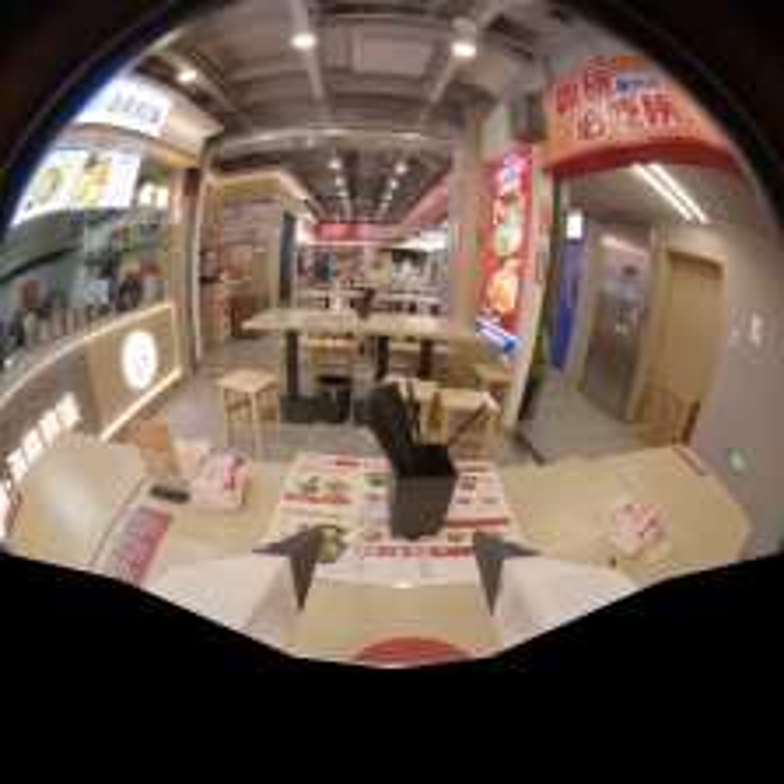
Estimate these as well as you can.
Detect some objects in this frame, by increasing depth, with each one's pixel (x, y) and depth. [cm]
1. paper menu placemat: [344, 498], 51.5 cm
2. wooden stool: [449, 400], 169.3 cm
3. wooden stool: [246, 383], 170.4 cm
4. wooden stool: [425, 393], 175.1 cm
5. red illuminated menu board: [512, 176], 181.0 cm
6. wooden dining table: [428, 330], 198.3 cm
7. black trash bin: [334, 393], 209.8 cm
8. wooden stool: [488, 376], 211.4 cm
9. wooden stool: [348, 348], 262.0 cm
10. wooden stool: [446, 355], 265.8 cm
11. metal elevator door: [614, 355], 280.7 cm

